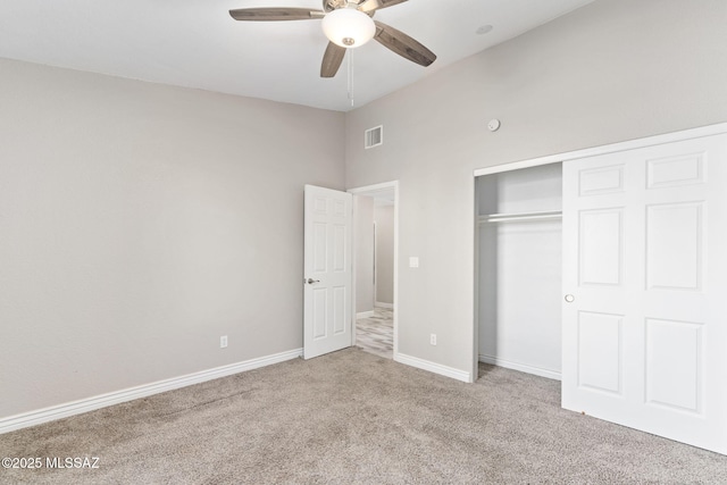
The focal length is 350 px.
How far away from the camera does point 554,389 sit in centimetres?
336

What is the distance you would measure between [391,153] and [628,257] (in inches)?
104

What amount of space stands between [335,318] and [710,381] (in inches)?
139

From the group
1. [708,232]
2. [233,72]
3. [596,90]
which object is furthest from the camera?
[233,72]

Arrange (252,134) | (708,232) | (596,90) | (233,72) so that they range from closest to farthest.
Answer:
(708,232), (596,90), (233,72), (252,134)

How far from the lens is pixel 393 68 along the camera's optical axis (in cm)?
360

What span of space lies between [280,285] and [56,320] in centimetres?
205

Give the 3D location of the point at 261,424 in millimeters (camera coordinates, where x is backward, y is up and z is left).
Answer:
(-2748, -1410, 789)

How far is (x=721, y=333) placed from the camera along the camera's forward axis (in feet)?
7.48

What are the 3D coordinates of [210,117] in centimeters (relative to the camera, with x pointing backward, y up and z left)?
(-378, 133, 163)

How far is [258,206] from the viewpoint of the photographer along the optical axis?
4113 millimetres

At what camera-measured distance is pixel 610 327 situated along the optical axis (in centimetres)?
273

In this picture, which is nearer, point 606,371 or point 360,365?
point 606,371

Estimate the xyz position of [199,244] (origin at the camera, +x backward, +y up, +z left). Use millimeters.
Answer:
(-3699, -24, 1714)

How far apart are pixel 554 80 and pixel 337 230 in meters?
2.85

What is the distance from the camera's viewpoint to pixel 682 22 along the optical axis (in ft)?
7.82

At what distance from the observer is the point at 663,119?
2461 mm

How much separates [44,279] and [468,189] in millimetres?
3829

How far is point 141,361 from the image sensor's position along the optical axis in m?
3.34

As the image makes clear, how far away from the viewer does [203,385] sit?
3.58 meters

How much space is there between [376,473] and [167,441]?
60.1 inches

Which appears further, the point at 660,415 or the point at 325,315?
the point at 325,315

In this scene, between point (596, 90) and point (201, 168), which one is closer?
point (596, 90)
